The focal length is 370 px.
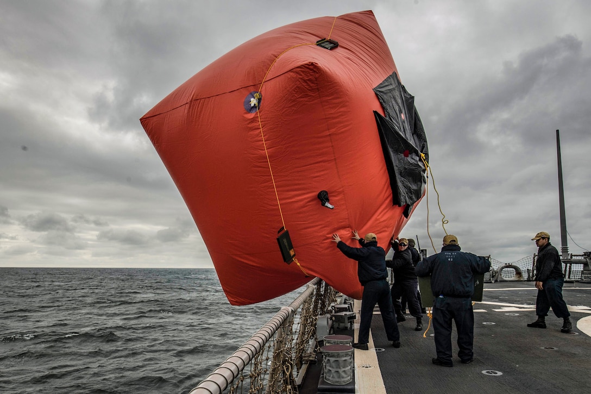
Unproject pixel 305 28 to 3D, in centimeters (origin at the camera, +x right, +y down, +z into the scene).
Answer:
(14, -242, 530)

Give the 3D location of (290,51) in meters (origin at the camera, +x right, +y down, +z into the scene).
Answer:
(-0.05, -1.72, 4.35)

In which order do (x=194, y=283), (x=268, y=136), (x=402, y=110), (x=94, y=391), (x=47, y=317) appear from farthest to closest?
(x=194, y=283) → (x=47, y=317) → (x=94, y=391) → (x=402, y=110) → (x=268, y=136)

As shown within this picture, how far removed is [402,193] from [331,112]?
5.50ft

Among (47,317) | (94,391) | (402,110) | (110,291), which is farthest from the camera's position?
(110,291)

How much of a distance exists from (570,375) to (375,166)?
3340mm

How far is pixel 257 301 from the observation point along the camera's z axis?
5.43m

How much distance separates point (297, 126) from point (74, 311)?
28.4 meters

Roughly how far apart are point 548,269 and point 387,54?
474cm

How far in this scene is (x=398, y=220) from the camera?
574 centimetres

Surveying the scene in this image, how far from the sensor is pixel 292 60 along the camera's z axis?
4102mm

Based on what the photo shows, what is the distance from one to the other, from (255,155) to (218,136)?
1.78 ft

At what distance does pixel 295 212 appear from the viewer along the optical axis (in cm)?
434

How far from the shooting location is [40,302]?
107 feet

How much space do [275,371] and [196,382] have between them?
7795mm

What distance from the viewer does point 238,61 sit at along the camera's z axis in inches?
182

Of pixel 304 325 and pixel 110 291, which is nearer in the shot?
pixel 304 325

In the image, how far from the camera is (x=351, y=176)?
449 centimetres

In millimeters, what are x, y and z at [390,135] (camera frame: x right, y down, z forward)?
(1298, -848, 5055)

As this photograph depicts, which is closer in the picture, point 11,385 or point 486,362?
point 486,362

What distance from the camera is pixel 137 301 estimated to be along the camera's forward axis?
33062mm

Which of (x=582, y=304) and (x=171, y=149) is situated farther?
(x=582, y=304)

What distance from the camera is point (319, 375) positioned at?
4.71m
